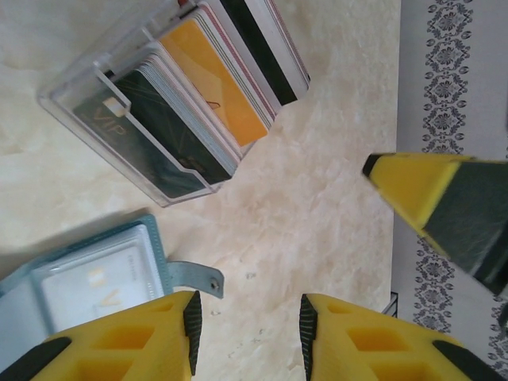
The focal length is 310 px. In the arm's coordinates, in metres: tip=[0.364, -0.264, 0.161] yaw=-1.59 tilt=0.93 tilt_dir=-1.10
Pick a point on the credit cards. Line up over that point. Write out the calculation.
Credit cards: at (209, 80)
Going straight down, the gripper lands at: (68, 238)
Gap right in the picture: about 0.058 m
Gap up in the picture: about 0.094 m
Picture right, in the arm's axes = (cos(yaw), sin(yaw)) = (cos(-1.59), sin(-1.59)) = (-0.019, -1.000)
Picture up, in the arm's axes = (-sin(yaw), cos(yaw)) = (1.000, -0.019)
Move = gap right * picture right + gap up * picture up = 0.058 * (-0.019, -1.000) + 0.094 * (1.000, -0.019) = (0.093, -0.060) m
Target = tip + move = (0.364, -0.264) + (0.093, -0.060) = (0.457, -0.324) m
Distance to move = sqrt(0.093^2 + (-0.060)^2) = 0.111 m
Already lined up (within 0.02 m)? 0.111 >= 0.02, so no
